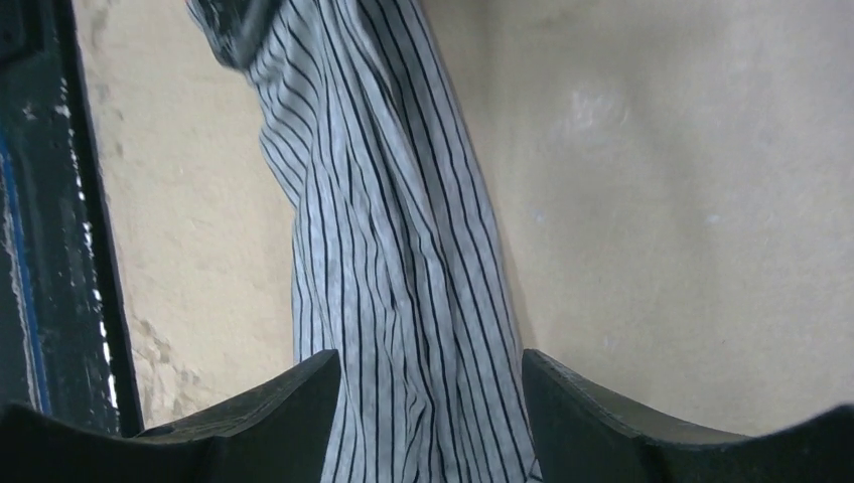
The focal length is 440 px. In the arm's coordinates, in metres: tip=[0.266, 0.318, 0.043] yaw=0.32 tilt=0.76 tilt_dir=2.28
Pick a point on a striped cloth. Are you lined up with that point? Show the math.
Striped cloth: at (401, 301)
Spot straight below the gripper: (448, 338)
Gap right in the picture: about -0.016 m
Gap up in the picture: about 0.014 m
Picture right, in the arm's axes = (cos(yaw), sin(yaw)) = (cos(0.32), sin(0.32)) = (0.949, 0.315)
Picture up, in the arm's axes = (-sin(yaw), cos(yaw)) = (-0.315, 0.949)
Move = gap right * picture right + gap up * picture up = -0.016 * (0.949, 0.315) + 0.014 * (-0.315, 0.949) = (-0.020, 0.008) m
Target = tip + move = (0.266, 0.318) + (-0.020, 0.008) = (0.246, 0.326) m
Length of the move = sqrt((-0.020)^2 + 0.008^2) = 0.022 m
Lined up (within 0.02 m)? 0.022 >= 0.02, so no
